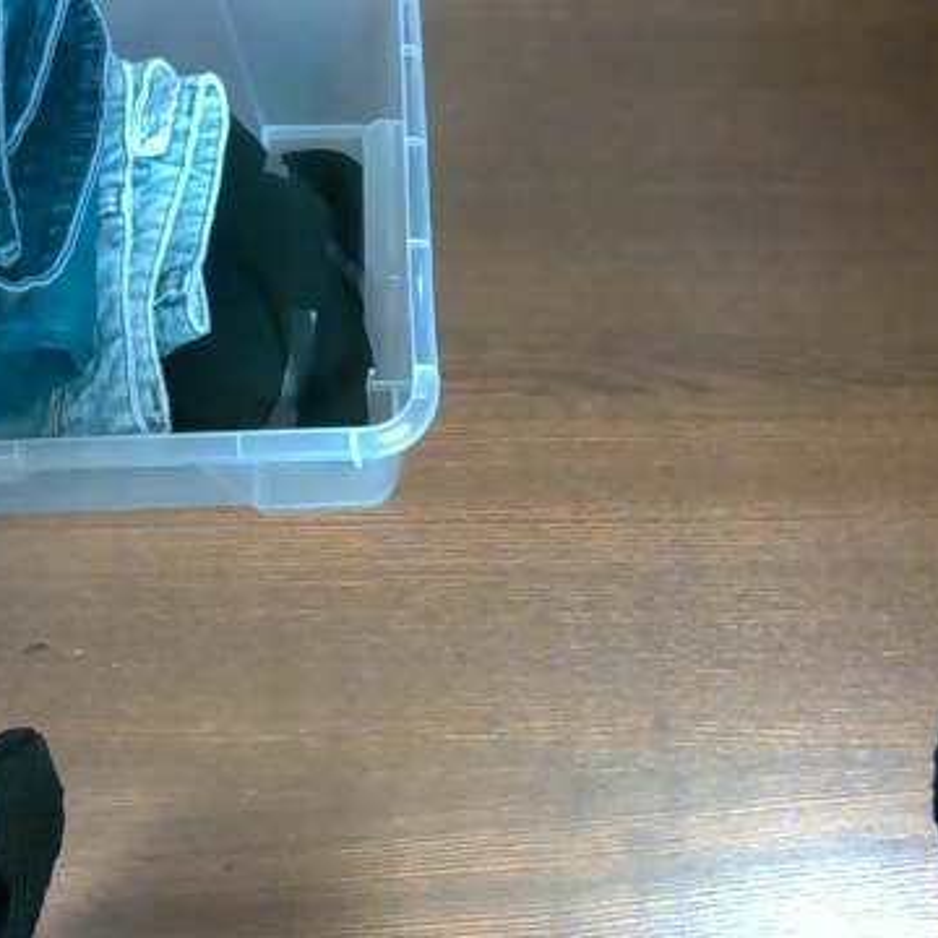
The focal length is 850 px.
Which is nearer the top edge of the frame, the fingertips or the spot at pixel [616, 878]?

the fingertips

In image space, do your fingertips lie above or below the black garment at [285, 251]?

below

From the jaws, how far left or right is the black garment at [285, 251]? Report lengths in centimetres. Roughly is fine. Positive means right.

-8

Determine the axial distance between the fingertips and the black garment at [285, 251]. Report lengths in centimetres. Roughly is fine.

32

